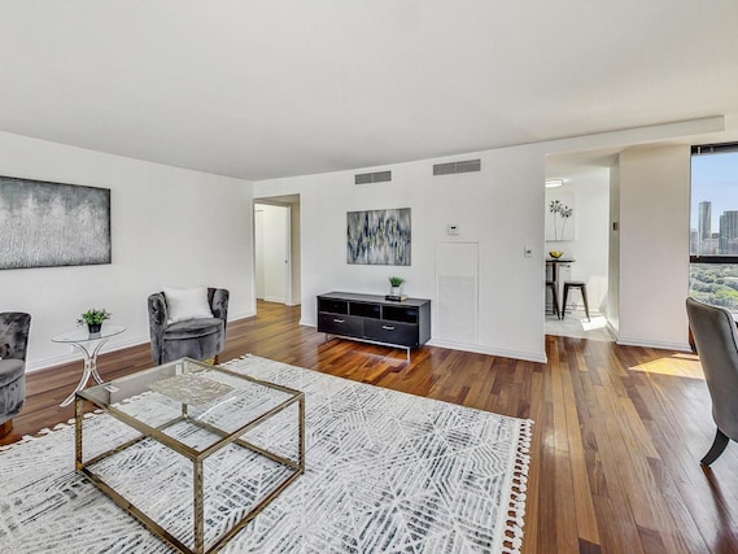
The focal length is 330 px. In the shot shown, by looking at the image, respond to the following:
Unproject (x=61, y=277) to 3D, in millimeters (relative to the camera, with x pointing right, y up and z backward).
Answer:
(-3377, -2, -3730)

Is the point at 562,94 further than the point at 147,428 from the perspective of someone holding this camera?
Yes

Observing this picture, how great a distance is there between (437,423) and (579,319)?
437 centimetres

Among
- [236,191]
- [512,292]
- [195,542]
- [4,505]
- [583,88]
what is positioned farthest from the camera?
[236,191]

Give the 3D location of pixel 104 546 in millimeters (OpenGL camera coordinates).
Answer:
(-1136, -1161, -1454)

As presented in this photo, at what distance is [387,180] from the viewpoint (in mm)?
4614

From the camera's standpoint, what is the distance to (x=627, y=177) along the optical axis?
404 centimetres

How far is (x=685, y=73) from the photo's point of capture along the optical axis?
217 cm

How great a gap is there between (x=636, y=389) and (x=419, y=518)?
8.35 ft

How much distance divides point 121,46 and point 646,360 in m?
5.28

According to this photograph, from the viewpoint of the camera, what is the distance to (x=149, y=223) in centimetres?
450

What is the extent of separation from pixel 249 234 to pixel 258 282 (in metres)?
2.13

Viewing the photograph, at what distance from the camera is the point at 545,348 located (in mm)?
4042

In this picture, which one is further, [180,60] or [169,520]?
[180,60]

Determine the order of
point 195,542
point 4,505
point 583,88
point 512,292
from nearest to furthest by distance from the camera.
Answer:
1. point 195,542
2. point 4,505
3. point 583,88
4. point 512,292

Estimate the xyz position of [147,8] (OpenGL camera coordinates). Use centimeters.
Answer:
(-104, 126, -158)

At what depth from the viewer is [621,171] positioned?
406 cm

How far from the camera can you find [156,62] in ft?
6.74

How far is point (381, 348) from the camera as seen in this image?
429cm

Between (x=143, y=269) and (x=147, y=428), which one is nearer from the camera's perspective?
(x=147, y=428)

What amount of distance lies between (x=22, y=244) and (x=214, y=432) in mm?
3162

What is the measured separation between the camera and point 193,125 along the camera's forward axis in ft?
10.2

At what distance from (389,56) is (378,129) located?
124 cm
